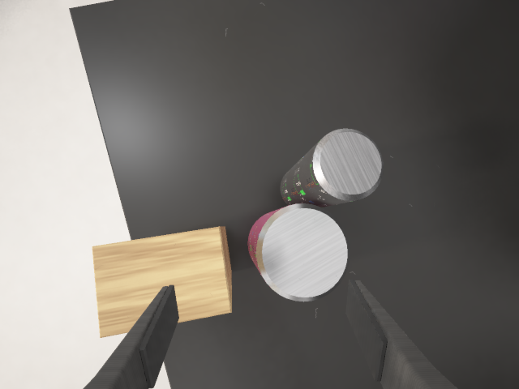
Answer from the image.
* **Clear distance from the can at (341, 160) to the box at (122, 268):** 74 mm
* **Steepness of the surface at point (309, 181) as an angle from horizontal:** 90°
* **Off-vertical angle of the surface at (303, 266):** 90°
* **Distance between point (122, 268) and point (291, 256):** 113 mm
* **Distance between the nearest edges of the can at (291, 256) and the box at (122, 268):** 22 mm
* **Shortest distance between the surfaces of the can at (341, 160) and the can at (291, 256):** 5 mm
